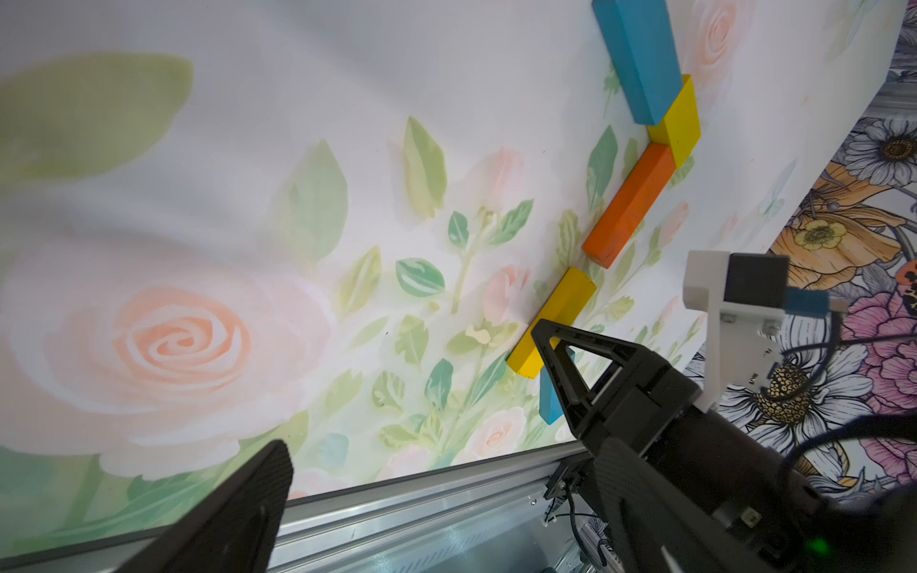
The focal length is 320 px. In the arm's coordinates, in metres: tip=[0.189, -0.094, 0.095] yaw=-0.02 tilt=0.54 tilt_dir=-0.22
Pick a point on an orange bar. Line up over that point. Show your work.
Orange bar: pixel (654, 170)
Spot straight below the gripper: (360, 299)
Error right in the image ≈ 0.218 m
Error up in the image ≈ 0.030 m
Image right, in the arm's axes = (cos(yaw), sin(yaw)) = (cos(-0.02), sin(-0.02)) = (1.000, -0.020)
Image up, in the arm's axes = (-sin(yaw), cos(yaw)) = (0.020, 1.000)
Move = error right · image right + error up · image up = 0.218 · (1.000, -0.020) + 0.030 · (0.020, 1.000) = (0.219, 0.026) m
New position = tip + move = (0.189, -0.094) + (0.219, 0.026) = (0.408, -0.068) m
Length of the move = √(0.219² + 0.026²) = 0.221 m
Lined up before moving (within 0.02 m)? 0.221 ≥ 0.02, so no
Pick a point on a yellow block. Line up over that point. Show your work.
Yellow block: pixel (571, 295)
Spot straight below the gripper: (360, 299)
Error right in the image ≈ 0.152 m
Error up in the image ≈ -0.047 m
Image right, in the arm's axes = (cos(yaw), sin(yaw)) = (cos(-0.02), sin(-0.02)) = (1.000, -0.020)
Image up, in the arm's axes = (-sin(yaw), cos(yaw)) = (0.020, 1.000)
Move = error right · image right + error up · image up = 0.152 · (1.000, -0.020) + (-0.047) · (0.020, 1.000) = (0.151, -0.050) m
New position = tip + move = (0.189, -0.094) + (0.151, -0.050) = (0.340, -0.144) m
Length of the move = √(0.151² + (-0.050)²) = 0.159 m
Lined up before moving (within 0.02 m)? 0.159 ≥ 0.02, so no
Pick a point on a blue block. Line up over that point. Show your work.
Blue block: pixel (635, 25)
Spot straight below the gripper: (360, 299)
Error right in the image ≈ 0.159 m
Error up in the image ≈ 0.107 m
Image right, in the arm's axes = (cos(yaw), sin(yaw)) = (cos(-0.02), sin(-0.02)) = (1.000, -0.020)
Image up, in the arm's axes = (-sin(yaw), cos(yaw)) = (0.020, 1.000)
Move = error right · image right + error up · image up = 0.159 · (1.000, -0.020) + 0.107 · (0.020, 1.000) = (0.161, 0.104) m
New position = tip + move = (0.189, -0.094) + (0.161, 0.104) = (0.350, 0.010) m
Length of the move = √(0.161² + 0.104²) = 0.192 m
Lined up before moving (within 0.02 m)? 0.192 ≥ 0.02, so no
